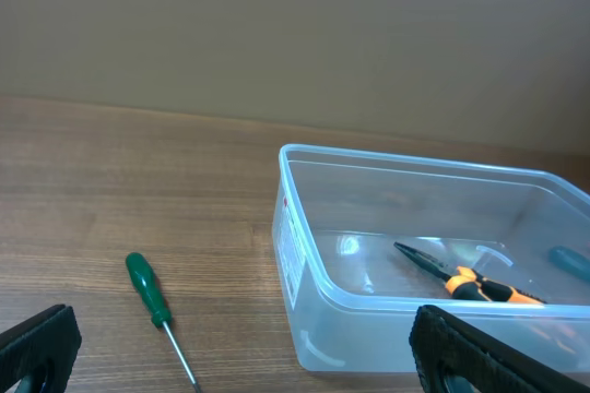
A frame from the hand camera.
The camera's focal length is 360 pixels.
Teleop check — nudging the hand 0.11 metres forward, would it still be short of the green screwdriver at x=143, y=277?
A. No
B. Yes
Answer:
B. Yes
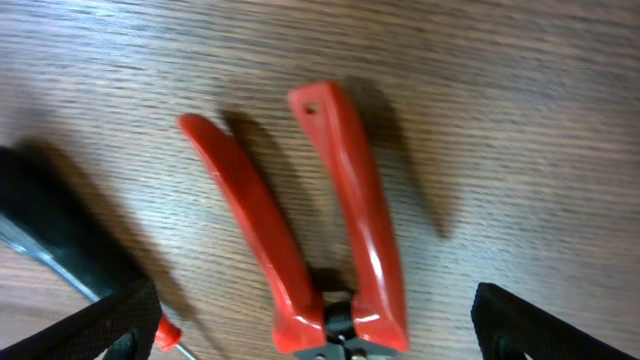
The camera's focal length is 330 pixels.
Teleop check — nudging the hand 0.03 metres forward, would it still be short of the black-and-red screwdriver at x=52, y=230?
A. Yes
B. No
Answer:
B. No
